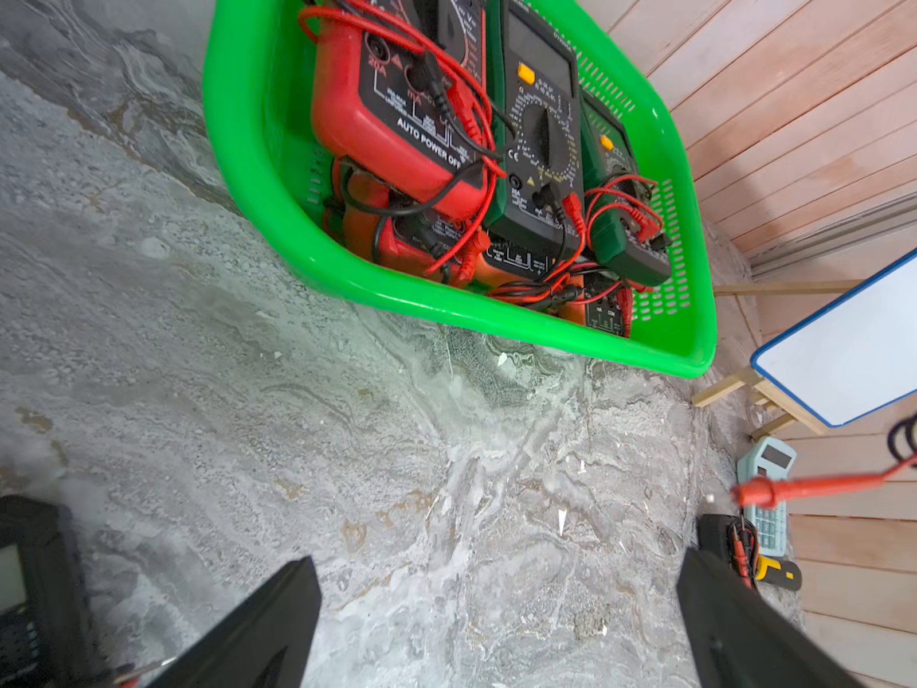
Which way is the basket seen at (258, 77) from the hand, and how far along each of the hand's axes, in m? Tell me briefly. Go 0.086 meters to the left, 0.108 meters up and 0.102 meters forward.
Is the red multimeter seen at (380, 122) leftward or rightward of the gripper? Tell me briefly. For the red multimeter seen at (380, 122), it's left.
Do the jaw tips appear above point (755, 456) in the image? No.
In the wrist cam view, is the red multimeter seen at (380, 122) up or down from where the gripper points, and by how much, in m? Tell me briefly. Moving 0.095 meters up aligns it.
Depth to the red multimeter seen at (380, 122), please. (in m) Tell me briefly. 0.150 meters from the camera.
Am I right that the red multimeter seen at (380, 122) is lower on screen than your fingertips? No.
